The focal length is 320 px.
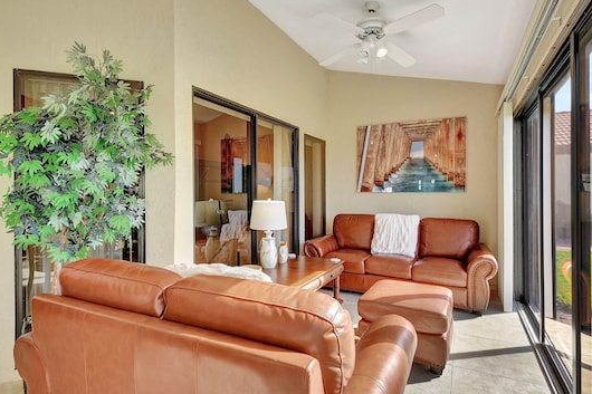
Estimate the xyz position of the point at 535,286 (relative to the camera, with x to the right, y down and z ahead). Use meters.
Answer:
(2.27, 0.84, 2.92)

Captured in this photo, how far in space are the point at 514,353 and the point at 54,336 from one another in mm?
3018

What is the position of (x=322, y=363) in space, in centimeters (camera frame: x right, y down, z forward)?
(8, 51, 100)

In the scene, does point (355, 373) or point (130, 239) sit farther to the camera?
point (130, 239)

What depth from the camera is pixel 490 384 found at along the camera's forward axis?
210 centimetres

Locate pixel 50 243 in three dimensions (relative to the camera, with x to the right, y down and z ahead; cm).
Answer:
(-141, 27, 196)

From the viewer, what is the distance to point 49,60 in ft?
7.81

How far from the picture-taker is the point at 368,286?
3836 mm

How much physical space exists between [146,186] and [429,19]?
8.08 ft

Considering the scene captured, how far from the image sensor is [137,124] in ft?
7.72

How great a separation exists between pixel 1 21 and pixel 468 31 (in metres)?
3.56

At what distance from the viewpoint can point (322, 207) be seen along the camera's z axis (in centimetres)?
513

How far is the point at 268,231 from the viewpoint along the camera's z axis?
2.98 metres

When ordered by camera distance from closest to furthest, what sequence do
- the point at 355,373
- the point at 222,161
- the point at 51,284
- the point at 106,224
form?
the point at 355,373
the point at 106,224
the point at 51,284
the point at 222,161

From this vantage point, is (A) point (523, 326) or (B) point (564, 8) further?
(A) point (523, 326)

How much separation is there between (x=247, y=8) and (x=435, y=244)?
138 inches

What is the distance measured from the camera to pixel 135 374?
1.24m

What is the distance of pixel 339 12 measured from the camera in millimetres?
3022

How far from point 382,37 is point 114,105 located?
2.28 meters

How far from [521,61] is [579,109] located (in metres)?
0.93

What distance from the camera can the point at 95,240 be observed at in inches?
79.8

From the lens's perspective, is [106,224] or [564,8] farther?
[106,224]

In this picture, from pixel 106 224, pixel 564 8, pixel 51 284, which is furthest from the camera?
pixel 51 284
